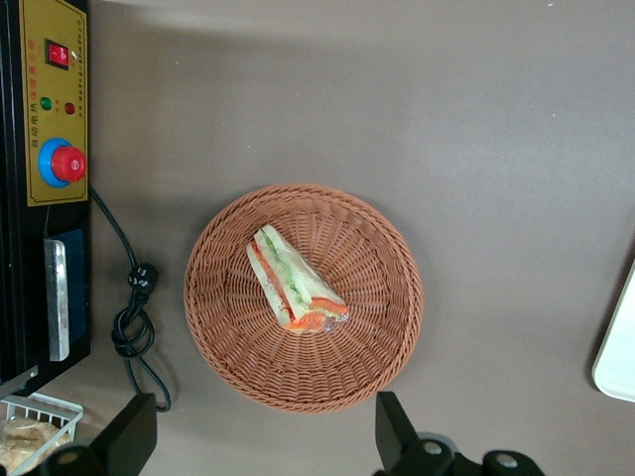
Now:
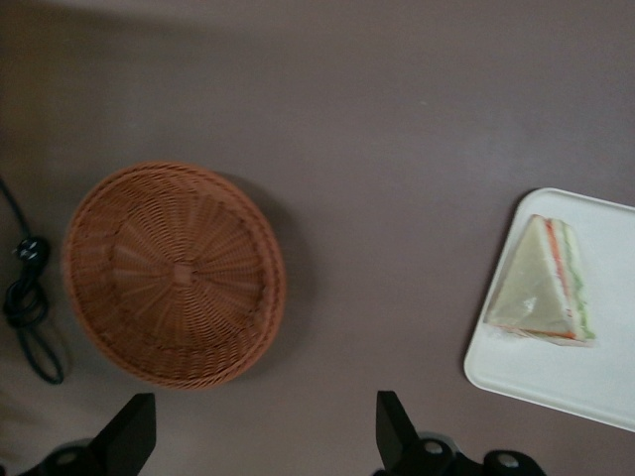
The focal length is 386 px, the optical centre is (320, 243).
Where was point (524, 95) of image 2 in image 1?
out of view
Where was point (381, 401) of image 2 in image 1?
on the gripper
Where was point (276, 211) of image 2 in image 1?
[398, 228]
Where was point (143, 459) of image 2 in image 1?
on the gripper
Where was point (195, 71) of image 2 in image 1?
[313, 90]
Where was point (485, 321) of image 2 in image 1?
[614, 330]
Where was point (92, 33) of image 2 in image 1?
[204, 54]
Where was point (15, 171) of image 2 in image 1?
[120, 196]
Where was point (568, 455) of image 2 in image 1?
out of view
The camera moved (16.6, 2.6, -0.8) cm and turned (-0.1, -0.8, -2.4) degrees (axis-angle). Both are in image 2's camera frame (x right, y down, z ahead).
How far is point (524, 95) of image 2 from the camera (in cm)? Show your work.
Same point in image 1: out of view, so can't triangulate
Depth by eye ≈ 44.5 cm
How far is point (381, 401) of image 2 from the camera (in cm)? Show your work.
Same point in image 1: it moves with the camera, so can't triangulate
Depth by eye ≈ 13.8 cm
